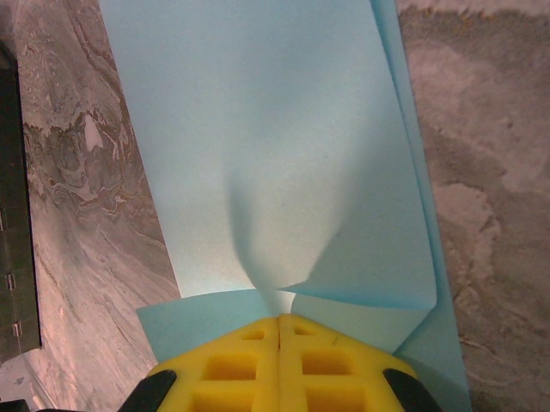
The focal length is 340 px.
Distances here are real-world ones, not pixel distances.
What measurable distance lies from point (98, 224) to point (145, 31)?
0.112 meters

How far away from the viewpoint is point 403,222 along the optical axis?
2.59 inches

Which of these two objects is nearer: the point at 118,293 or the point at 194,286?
the point at 194,286

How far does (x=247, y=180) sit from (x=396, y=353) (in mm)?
59

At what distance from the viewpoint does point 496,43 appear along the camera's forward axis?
0.163 ft

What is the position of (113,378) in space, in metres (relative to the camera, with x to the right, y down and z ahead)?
(-0.110, 0.117, 0.226)

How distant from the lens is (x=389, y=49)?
6.0 centimetres

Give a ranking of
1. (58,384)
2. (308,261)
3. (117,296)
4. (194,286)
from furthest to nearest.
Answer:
(58,384) > (117,296) > (194,286) > (308,261)

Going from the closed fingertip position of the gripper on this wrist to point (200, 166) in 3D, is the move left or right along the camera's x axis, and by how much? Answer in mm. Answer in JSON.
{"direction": "left", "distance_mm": 26}

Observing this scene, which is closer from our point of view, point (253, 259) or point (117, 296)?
point (253, 259)

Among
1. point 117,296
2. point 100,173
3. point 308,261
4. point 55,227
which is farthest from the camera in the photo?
point 55,227

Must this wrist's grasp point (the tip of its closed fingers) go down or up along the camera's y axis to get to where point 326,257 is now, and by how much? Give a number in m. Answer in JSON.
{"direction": "up", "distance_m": 0.023}

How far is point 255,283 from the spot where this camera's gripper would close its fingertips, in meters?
0.017

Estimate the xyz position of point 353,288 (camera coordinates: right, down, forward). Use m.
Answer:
(0.018, 0.019, 0.078)

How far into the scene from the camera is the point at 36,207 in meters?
0.280

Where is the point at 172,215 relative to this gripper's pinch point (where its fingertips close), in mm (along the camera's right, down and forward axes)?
(-41, -32, 35)

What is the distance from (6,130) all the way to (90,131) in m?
0.141

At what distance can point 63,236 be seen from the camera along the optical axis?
0.240 m

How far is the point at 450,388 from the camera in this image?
6.5 cm

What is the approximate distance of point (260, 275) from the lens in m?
0.101

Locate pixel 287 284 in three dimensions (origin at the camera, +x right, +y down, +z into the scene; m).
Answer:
(0.003, 0.022, 0.093)

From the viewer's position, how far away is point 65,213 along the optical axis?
22.4 cm

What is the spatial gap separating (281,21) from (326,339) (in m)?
0.074

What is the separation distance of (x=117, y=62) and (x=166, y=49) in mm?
33

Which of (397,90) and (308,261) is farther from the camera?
(308,261)

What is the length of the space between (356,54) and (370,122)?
0.045 ft

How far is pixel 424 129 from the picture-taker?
0.194 ft
